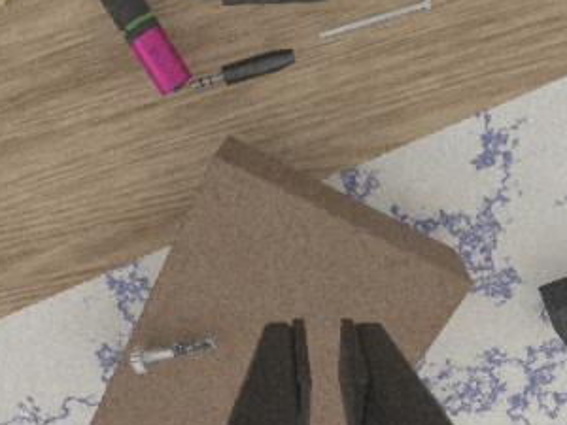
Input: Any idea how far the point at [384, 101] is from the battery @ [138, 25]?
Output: 10 cm
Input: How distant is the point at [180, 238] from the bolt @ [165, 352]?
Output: 4 cm
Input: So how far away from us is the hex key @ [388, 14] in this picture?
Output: 23 cm
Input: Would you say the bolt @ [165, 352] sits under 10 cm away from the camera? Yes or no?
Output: no
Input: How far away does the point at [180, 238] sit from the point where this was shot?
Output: 22 cm
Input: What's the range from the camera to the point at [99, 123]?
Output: 25 cm
